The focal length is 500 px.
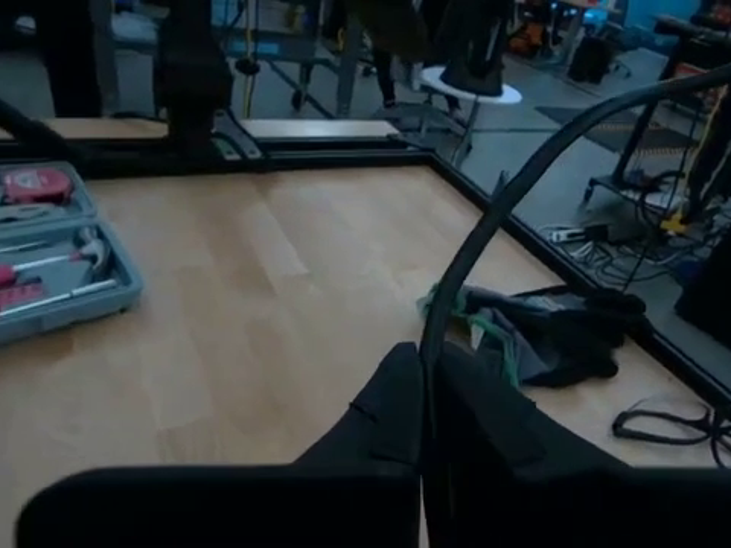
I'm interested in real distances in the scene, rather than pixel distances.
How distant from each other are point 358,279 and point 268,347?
0.463ft

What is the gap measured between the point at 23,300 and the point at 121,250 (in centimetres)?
8.7

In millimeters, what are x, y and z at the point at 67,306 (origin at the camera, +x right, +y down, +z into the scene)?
(-232, 26, 391)

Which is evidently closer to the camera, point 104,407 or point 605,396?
point 104,407

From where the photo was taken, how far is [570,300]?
491mm

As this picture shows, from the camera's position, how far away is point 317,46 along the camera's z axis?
3.115 meters

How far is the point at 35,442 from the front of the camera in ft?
1.057

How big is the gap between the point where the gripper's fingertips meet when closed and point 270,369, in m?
0.319

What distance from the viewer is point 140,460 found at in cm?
32.5

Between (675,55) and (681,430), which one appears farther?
(675,55)

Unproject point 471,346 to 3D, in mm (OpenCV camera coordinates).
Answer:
(101, 69, 470)

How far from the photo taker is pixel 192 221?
56.0 centimetres

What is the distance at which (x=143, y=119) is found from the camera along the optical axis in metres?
0.742

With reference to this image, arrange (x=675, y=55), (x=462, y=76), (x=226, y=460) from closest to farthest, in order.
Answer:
(x=226, y=460)
(x=462, y=76)
(x=675, y=55)

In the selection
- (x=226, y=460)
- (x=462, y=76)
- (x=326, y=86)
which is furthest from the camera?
(x=326, y=86)

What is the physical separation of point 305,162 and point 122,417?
0.461m

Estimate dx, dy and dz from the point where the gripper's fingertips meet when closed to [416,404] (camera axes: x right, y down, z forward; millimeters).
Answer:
(-7, 1, -34)

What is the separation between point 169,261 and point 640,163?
135.69 inches

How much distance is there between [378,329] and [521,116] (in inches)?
163.32

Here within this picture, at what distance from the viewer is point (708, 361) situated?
6.327 ft

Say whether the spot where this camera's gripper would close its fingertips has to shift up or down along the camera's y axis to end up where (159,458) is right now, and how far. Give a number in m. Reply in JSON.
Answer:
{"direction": "down", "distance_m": 0.103}

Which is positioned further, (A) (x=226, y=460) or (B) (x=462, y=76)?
(B) (x=462, y=76)

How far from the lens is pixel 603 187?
3085mm

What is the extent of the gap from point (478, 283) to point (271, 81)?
342.6 cm

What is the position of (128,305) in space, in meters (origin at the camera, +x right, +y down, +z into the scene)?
(-0.204, 0.027, 0.431)

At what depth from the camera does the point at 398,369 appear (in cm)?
8.8

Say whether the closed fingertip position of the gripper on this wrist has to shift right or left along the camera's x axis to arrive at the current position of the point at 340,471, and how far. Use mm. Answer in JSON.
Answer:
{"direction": "left", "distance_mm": 16}
